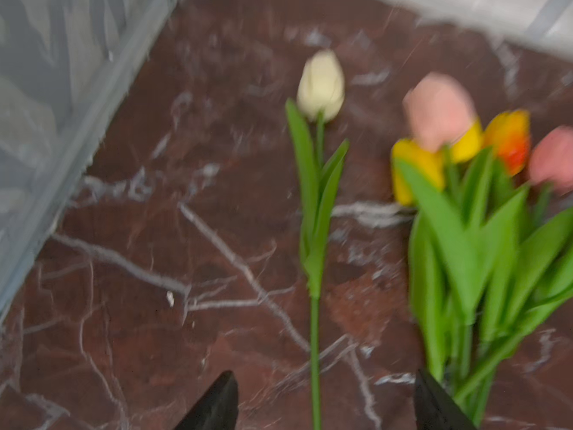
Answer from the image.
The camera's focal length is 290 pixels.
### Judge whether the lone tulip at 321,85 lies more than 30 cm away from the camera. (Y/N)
N

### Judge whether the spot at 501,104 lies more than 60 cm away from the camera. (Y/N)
N

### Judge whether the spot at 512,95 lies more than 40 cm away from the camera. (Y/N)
N

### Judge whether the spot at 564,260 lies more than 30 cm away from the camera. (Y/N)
N

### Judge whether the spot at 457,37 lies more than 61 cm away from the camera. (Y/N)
N

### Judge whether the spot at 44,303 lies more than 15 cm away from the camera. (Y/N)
Y

